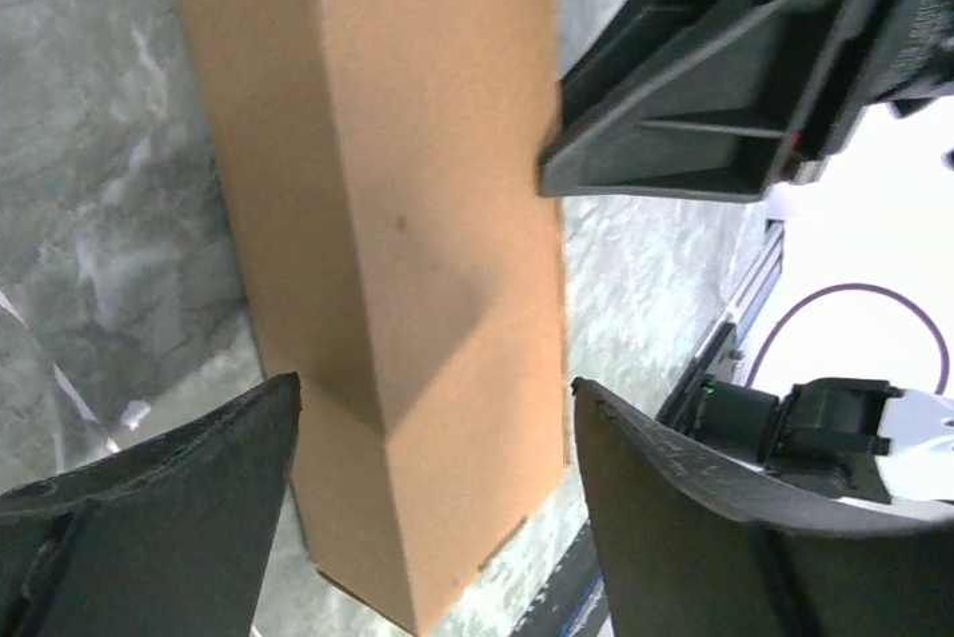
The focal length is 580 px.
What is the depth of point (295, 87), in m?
0.121
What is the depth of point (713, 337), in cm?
53.5
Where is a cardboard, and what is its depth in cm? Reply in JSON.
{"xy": [383, 95], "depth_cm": 12.6}
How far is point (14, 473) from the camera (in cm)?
13.1
